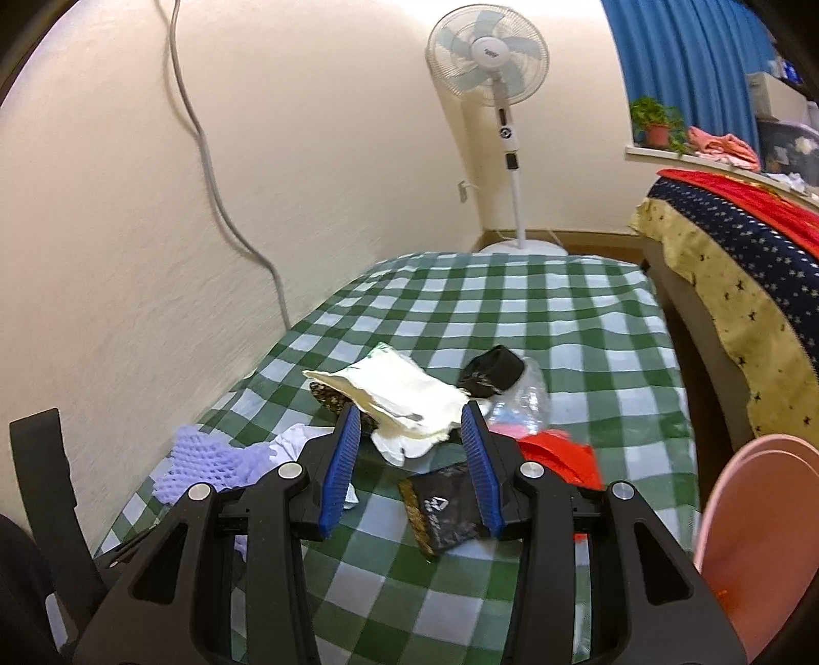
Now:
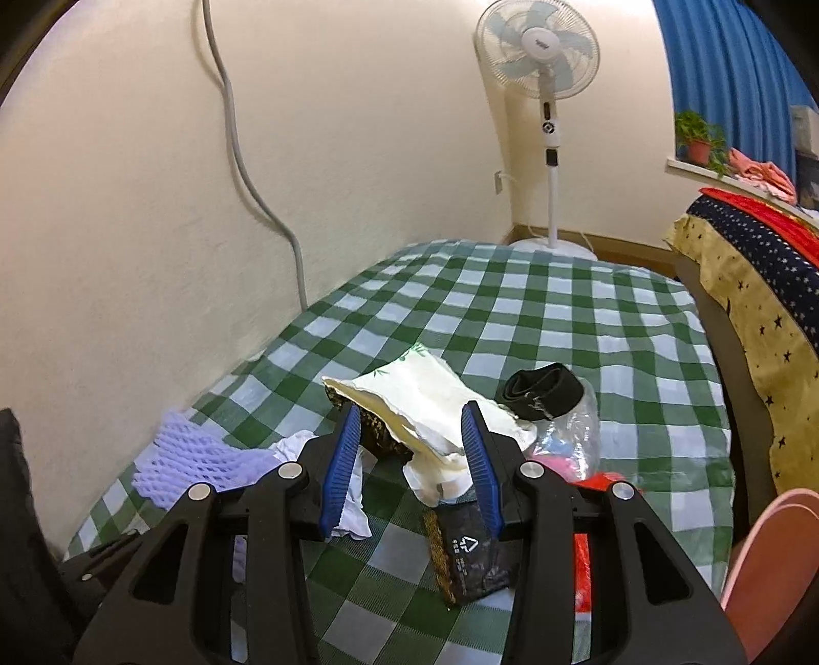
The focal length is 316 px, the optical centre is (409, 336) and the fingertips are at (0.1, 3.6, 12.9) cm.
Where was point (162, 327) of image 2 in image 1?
[166, 354]
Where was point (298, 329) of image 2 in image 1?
[284, 346]
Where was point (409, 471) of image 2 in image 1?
[377, 438]
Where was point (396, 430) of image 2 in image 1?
[363, 406]
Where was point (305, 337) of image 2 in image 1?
[291, 353]
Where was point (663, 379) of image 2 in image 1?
[612, 351]
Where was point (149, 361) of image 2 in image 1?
[158, 384]
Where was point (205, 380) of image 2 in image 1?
[208, 398]
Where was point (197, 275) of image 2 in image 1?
[191, 308]
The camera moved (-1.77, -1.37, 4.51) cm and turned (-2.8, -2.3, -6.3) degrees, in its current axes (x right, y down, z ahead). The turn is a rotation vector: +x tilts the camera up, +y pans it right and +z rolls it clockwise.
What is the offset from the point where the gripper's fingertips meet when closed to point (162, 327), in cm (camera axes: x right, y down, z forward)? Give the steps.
In image 1: (166, 354)
Lens distortion: too large to triangulate
Depth by eye ≈ 22.9 cm
Right of the camera ≈ -23.2 cm
Down from the camera ≈ -0.8 cm
From the fingertips = (right, down, depth) - fingertips = (-23.2, -0.8, 22.9) - (0.1, 3.6, 12.9) = (-23.3, -4.4, 10.0) cm
Between the fingers? no
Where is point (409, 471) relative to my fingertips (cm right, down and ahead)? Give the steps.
In image 1: (377, 438)
Lens distortion: too large to triangulate
Depth by eye ≈ 13.6 cm
Right of the camera ≈ 0.0 cm
Down from the camera ≈ 6.3 cm
From the fingertips = (right, down, depth) - fingertips = (0.0, 6.3, 13.6) - (0.1, 3.6, 12.9) = (-0.1, 2.7, 0.7) cm
Between the fingers? no
